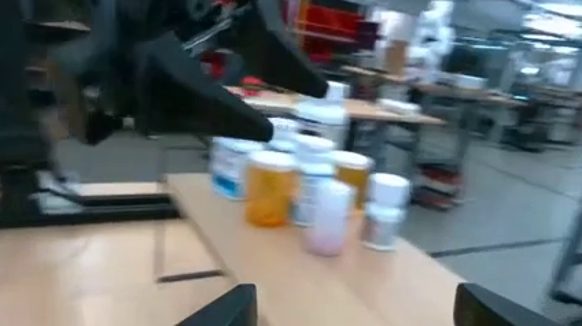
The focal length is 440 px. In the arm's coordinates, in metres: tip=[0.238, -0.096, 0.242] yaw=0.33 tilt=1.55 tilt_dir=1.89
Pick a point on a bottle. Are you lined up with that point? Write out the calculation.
Bottle: pixel (335, 193)
Going straight down, the gripper lands: below the picture
Error right in the picture ≈ 0.019 m
Error up in the picture ≈ 0.268 m
Picture right, in the arm's axes = (cos(yaw), sin(yaw)) = (cos(0.33), sin(0.33)) = (0.946, 0.324)
Picture up, in the arm's axes = (-sin(yaw), cos(yaw)) = (-0.324, 0.946)
Move = error right × picture right + error up × picture up = 0.019 × (0.946, 0.324) + 0.268 × (-0.324, 0.946) = (-0.069, 0.260) m
Goal = tip + move = (0.238, -0.096) + (-0.069, 0.260) = (0.169, 0.164) m
Distance to move = √((-0.069)² + 0.260²) = 0.269 m
Lined up (within 0.02 m)? 0.269 ≥ 0.02, so no
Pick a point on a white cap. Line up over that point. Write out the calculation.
White cap: pixel (390, 186)
Going straight down, the gripper lands: below the picture
Error right in the picture ≈ 0.069 m
Error up in the picture ≈ 0.289 m
Picture right, in the arm's axes = (cos(yaw), sin(yaw)) = (cos(0.33), sin(0.33)) = (0.946, 0.324)
Picture up, in the arm's axes = (-sin(yaw), cos(yaw)) = (-0.324, 0.946)
Move = error right × picture right + error up × picture up = 0.069 × (0.946, 0.324) + 0.289 × (-0.324, 0.946) = (-0.028, 0.296) m
Goal = tip + move = (0.238, -0.096) + (-0.028, 0.296) = (0.210, 0.200) m
Distance to move = √((-0.028)² + 0.296²) = 0.297 m
Lined up before the move (within 0.02 m)? 0.297 ≥ 0.02, so no
